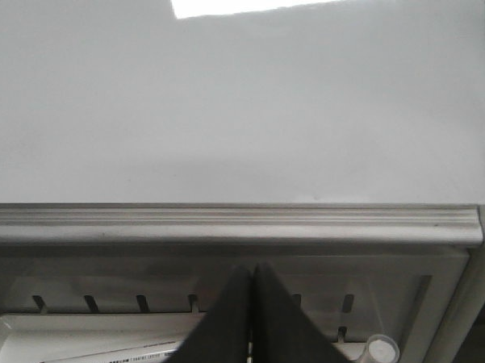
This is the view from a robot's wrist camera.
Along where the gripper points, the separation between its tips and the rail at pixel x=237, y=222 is 78 mm.
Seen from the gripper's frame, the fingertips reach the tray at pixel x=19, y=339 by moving 186 mm left, 154 mm down and 157 mm forward.
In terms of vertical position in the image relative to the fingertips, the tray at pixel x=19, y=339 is further down.
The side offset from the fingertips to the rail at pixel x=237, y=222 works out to 9 mm left.
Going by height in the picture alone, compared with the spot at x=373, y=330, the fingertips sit higher.
